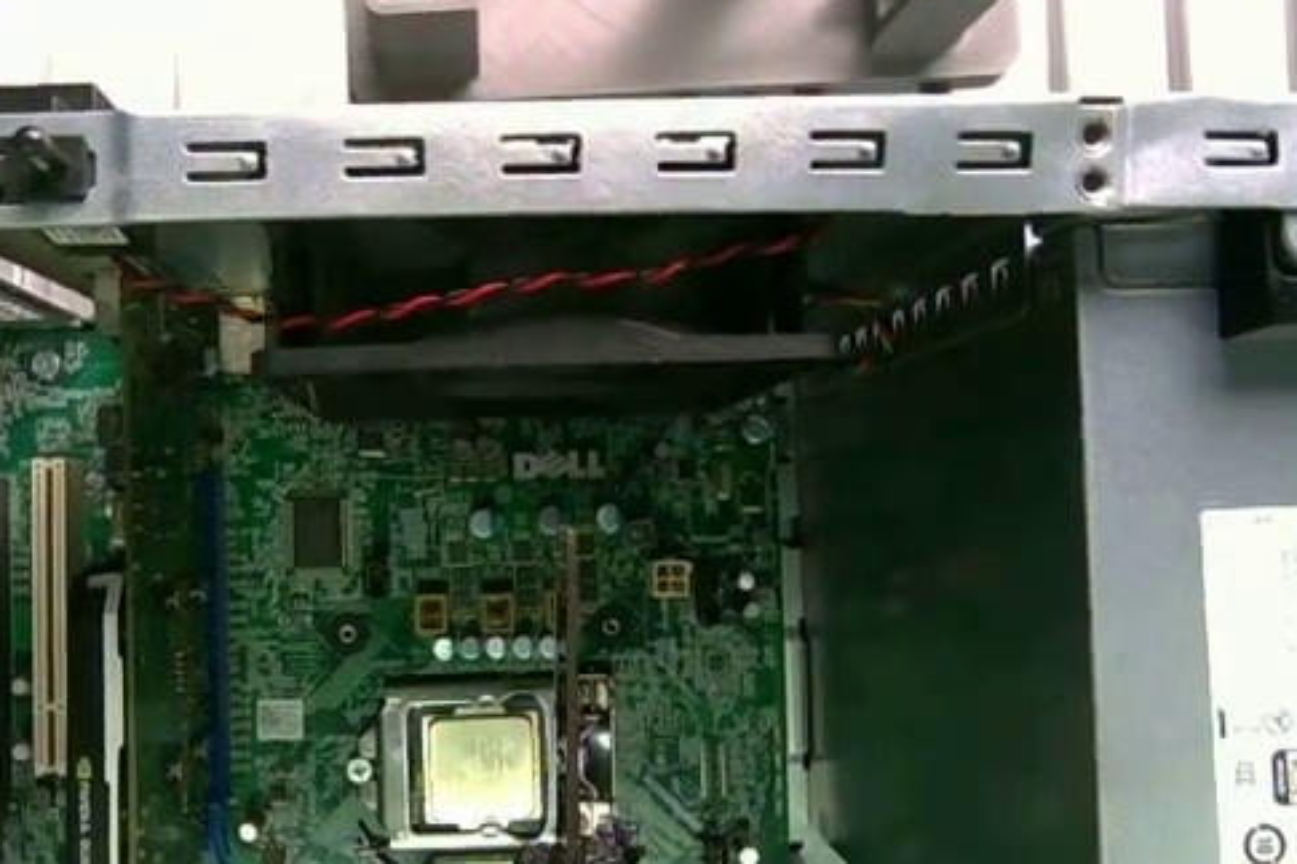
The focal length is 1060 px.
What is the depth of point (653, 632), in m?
0.30
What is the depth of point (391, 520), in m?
0.30
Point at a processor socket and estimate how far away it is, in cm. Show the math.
Location: (463, 747)
Edges: (466, 683), (466, 849)
Apparent size = 849 - 683 = 166 px
True size: about 4.7 cm
Depth = focal length * true size / apparent size = 1060 * 4.7 / 166 = 30.0 cm
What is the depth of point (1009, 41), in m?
0.32
